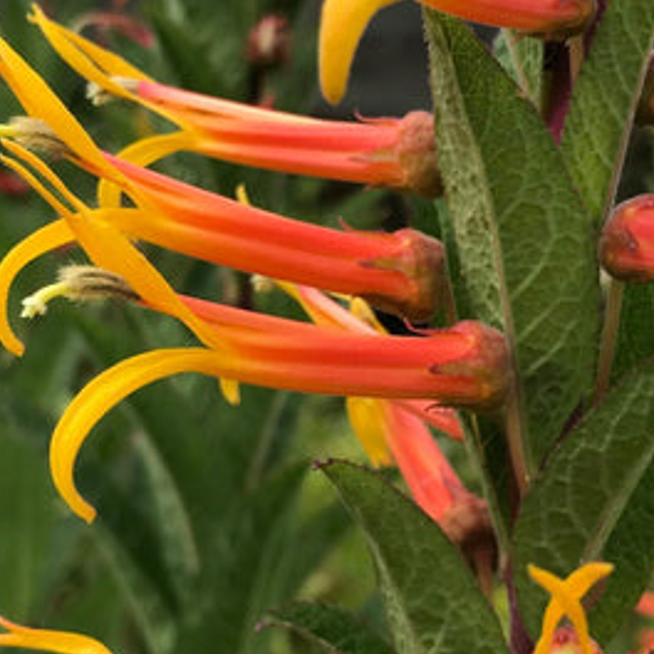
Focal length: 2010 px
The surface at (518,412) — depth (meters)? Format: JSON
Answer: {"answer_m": 0.158}
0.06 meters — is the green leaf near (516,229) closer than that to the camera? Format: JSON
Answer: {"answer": false}
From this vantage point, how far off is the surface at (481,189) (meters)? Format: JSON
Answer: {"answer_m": 0.151}
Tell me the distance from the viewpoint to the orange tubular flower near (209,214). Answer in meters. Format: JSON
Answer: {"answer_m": 0.156}
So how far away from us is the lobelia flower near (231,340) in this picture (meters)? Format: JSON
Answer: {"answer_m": 0.154}
